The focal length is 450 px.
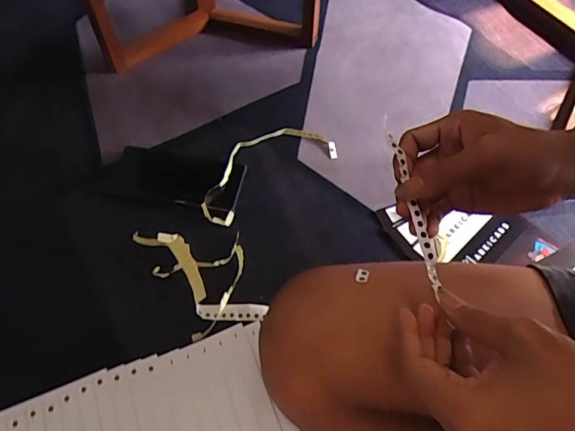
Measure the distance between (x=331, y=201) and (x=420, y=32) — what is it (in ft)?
1.27

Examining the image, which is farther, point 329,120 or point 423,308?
point 329,120

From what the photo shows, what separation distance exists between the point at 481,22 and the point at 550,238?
1.422 feet

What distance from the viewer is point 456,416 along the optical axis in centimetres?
24.0

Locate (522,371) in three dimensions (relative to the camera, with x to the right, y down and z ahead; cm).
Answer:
(12.8, 8.5, 24.2)

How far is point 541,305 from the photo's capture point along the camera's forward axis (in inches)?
13.76

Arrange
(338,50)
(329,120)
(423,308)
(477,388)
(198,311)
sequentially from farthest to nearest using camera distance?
(338,50) → (329,120) → (198,311) → (423,308) → (477,388)

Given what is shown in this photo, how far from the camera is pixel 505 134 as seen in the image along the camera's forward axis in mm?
312

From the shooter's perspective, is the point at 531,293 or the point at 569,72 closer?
the point at 531,293

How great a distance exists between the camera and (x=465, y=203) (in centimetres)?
35.7

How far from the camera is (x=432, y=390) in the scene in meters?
0.25

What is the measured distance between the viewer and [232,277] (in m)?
0.50

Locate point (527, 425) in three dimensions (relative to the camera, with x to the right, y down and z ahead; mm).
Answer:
(122, 107, 227)

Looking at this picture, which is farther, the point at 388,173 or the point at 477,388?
the point at 388,173

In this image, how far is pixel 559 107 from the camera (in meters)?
0.66

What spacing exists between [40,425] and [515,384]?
1.324 feet

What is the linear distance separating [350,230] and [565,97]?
1.367 ft

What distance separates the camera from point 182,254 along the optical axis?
1.687 ft

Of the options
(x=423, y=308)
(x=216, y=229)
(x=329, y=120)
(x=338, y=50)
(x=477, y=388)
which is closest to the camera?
(x=477, y=388)

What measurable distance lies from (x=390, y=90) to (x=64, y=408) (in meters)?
0.58

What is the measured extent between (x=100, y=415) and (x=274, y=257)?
0.773 ft

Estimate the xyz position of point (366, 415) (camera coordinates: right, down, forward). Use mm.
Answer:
(59, 149, 331)

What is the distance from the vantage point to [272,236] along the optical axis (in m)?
0.54
